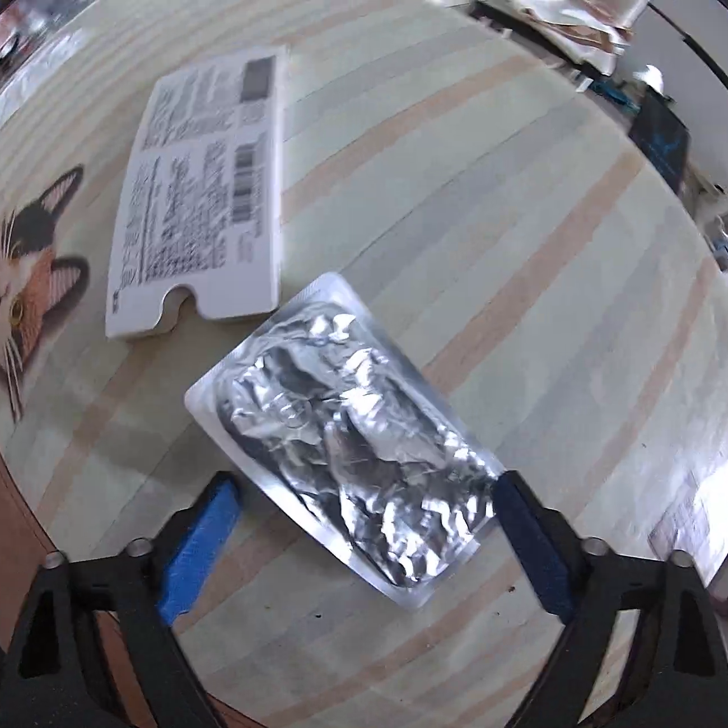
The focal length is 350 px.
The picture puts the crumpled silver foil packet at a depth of 110 mm.
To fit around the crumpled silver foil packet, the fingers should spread 65 mm.
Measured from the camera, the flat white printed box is 109 mm away.
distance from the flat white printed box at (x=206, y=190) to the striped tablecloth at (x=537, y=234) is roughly 134 mm
